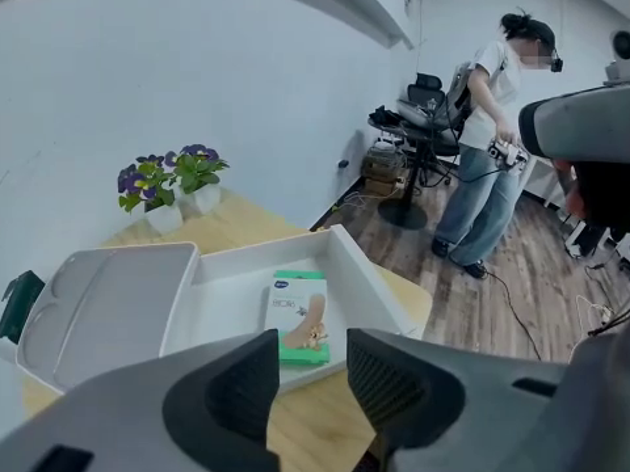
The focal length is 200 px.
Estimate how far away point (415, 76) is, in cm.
191.2
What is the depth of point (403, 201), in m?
1.503
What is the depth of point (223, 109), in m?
0.508
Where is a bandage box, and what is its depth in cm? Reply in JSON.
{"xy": [295, 312], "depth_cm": 21.0}
